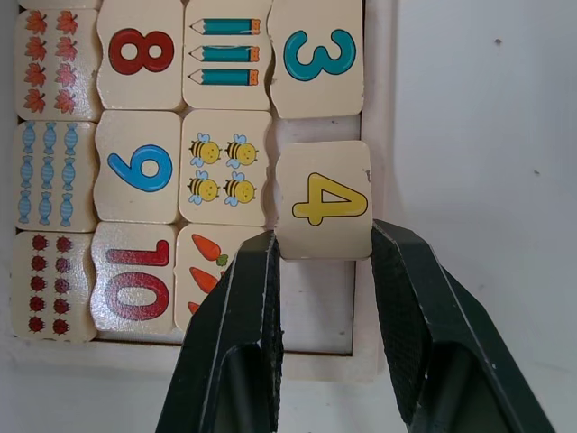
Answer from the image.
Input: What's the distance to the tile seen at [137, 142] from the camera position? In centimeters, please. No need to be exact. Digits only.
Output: 11
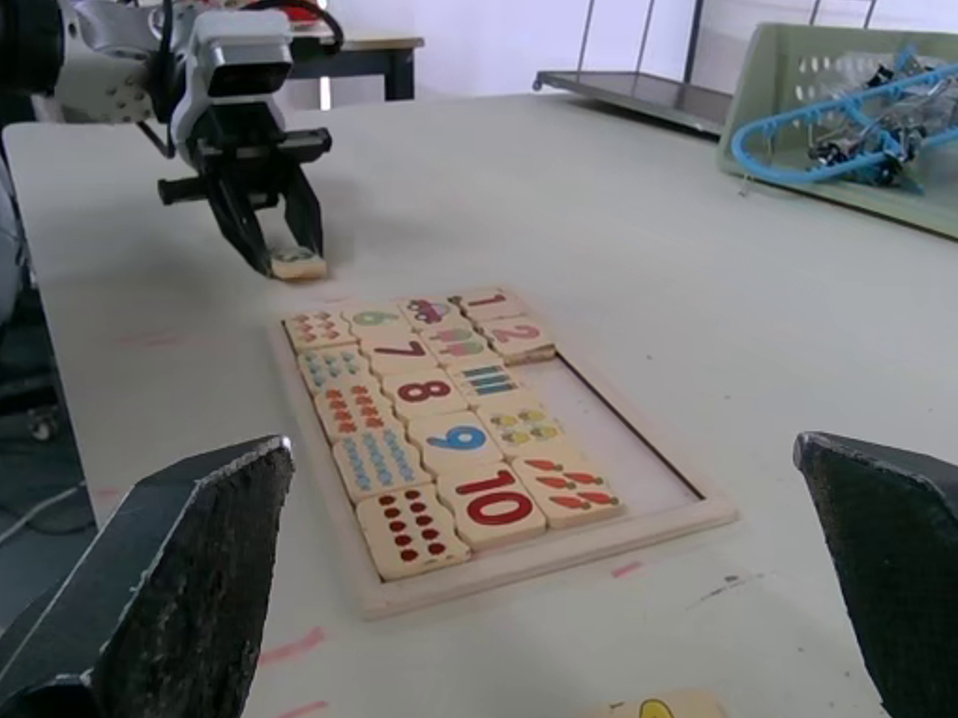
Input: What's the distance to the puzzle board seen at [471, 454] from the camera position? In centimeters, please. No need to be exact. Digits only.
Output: 26
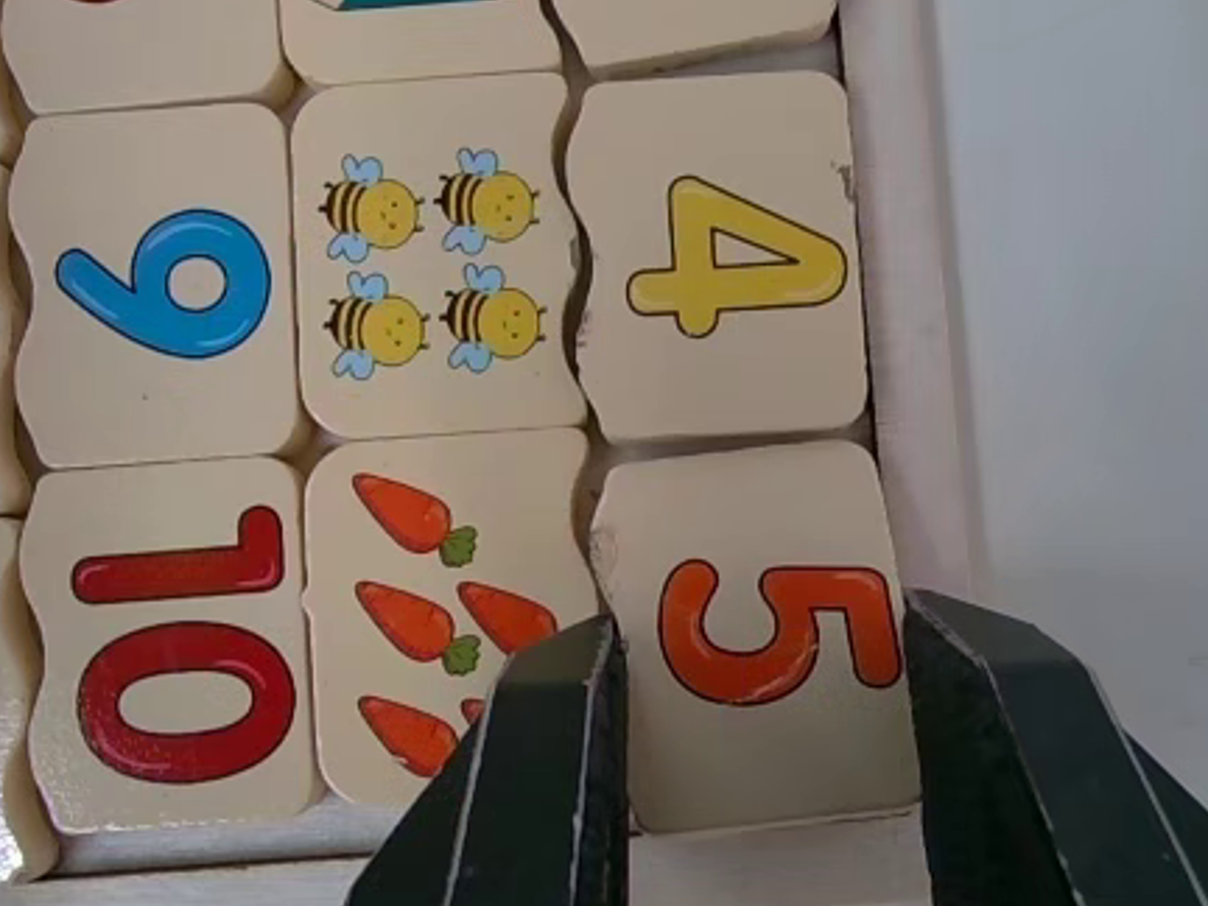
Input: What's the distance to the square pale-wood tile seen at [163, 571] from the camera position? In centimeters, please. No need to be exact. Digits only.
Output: 11
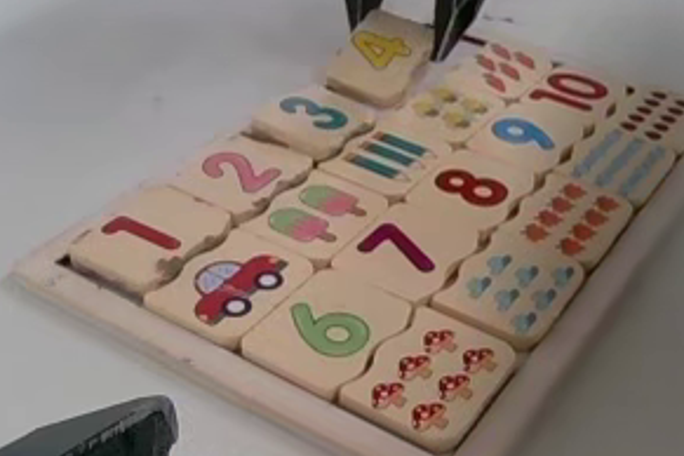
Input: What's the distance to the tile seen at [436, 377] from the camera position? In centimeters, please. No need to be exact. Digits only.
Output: 21
